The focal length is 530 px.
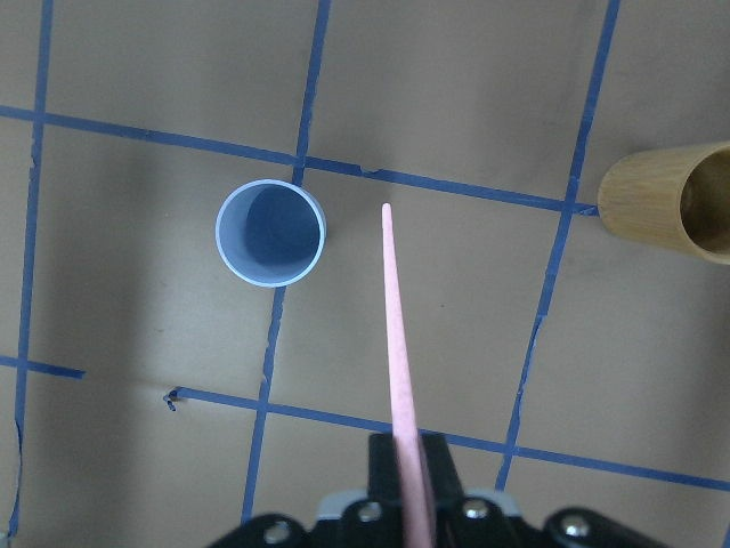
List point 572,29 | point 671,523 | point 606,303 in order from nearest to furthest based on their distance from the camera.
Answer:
point 572,29 → point 606,303 → point 671,523

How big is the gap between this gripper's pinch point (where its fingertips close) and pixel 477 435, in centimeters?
38.1

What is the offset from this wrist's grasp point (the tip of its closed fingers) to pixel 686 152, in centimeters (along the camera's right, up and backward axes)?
(21.2, 14.3, -21.1)

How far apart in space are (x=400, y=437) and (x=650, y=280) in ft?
1.368

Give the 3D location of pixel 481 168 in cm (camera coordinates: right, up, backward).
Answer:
(10.2, 9.4, -47.2)

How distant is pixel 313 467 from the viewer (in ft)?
1.727

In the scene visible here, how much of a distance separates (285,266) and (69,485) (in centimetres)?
33.8

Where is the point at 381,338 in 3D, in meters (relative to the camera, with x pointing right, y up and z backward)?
(0.013, -0.061, -0.502)

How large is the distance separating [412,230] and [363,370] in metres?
0.142

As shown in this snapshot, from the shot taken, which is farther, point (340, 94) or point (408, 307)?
point (408, 307)

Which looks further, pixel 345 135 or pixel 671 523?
pixel 671 523

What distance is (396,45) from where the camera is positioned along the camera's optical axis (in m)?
0.457

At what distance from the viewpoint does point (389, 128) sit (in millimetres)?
469

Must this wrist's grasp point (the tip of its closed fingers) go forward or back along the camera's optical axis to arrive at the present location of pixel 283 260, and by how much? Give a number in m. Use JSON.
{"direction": "forward", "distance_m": 0.304}

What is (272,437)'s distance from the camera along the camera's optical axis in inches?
20.57

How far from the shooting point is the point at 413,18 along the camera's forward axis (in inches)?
17.83

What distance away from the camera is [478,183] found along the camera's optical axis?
0.475m

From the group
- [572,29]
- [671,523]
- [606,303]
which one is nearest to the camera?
[572,29]

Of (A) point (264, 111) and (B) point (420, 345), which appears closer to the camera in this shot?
(A) point (264, 111)

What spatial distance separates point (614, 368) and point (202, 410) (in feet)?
1.303

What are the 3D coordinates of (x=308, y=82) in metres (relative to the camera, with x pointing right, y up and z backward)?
(-0.051, 0.167, -0.464)

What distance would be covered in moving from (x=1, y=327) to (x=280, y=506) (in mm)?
324

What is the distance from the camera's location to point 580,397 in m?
0.506

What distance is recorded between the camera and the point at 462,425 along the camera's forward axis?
51.4cm

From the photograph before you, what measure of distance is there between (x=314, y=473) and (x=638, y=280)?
1.179ft

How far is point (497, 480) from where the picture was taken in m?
0.523

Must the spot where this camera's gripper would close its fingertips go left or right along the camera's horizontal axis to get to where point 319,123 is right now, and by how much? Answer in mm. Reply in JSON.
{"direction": "left", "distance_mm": 54}
